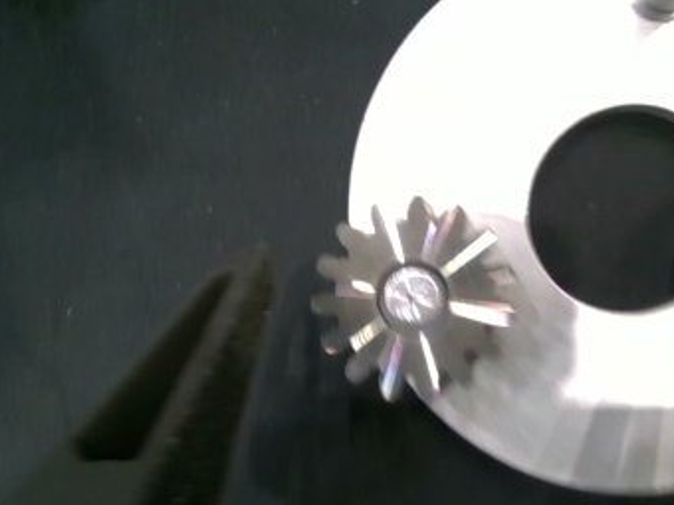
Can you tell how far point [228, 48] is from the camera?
17.9 cm
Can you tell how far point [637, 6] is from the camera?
14.7 cm
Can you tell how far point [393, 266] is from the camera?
13.6 cm
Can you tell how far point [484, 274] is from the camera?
13.5 cm
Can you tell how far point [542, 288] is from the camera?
15.2 cm
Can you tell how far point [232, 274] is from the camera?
11.6 cm
